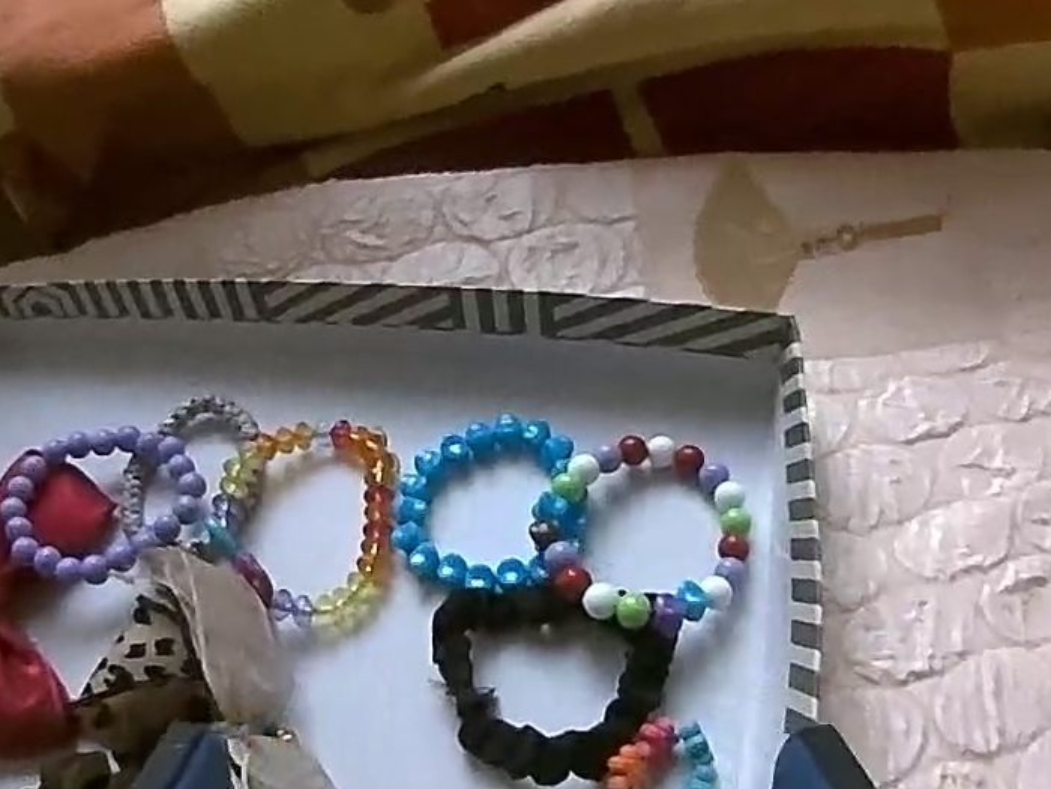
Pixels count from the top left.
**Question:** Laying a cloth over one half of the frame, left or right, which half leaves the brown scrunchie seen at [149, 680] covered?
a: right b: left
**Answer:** b

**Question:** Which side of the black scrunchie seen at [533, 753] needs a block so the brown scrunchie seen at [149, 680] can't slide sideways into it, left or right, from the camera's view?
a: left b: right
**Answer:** a

